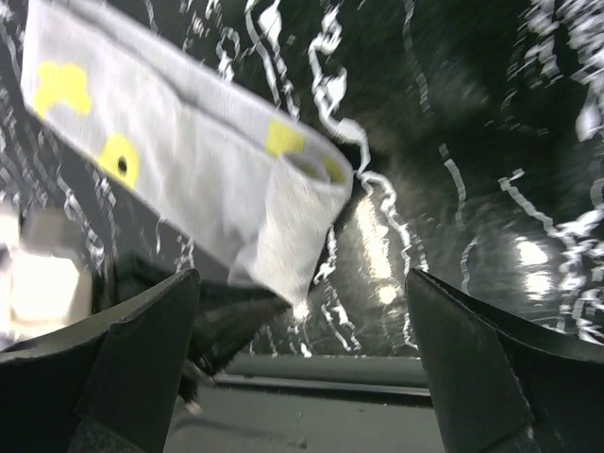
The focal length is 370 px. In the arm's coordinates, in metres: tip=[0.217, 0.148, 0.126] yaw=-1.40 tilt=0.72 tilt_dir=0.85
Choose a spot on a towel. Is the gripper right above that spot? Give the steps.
Towel: pixel (242, 176)
Going straight down, the gripper lands at: (387, 208)
Offset right in the image ≈ -0.112 m
Offset up in the image ≈ 0.013 m
Image right, in the arm's axes = (cos(yaw), sin(yaw)) = (cos(-1.40), sin(-1.40)) = (0.170, -0.985)
Image up, in the arm's axes = (-sin(yaw), cos(yaw)) = (0.985, 0.170)
Move = offset right × image right + offset up × image up = -0.112 × (0.170, -0.985) + 0.013 × (0.985, 0.170) = (-0.006, 0.113) m
Target = tip + move = (0.217, 0.148) + (-0.006, 0.113) = (0.211, 0.261) m
Length of the move = √((-0.006)² + 0.113²) = 0.113 m
Lined up (within 0.02 m)? 0.113 ≥ 0.02, so no
